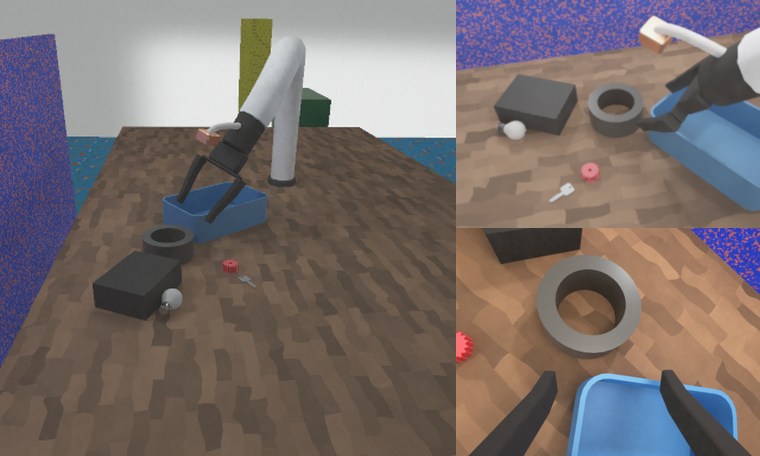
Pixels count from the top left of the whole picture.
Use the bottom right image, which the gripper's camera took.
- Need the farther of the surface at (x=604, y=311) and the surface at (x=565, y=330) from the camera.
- the surface at (x=604, y=311)
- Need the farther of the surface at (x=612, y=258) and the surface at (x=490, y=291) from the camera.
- the surface at (x=612, y=258)
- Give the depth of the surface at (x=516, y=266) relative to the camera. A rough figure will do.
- 25 cm
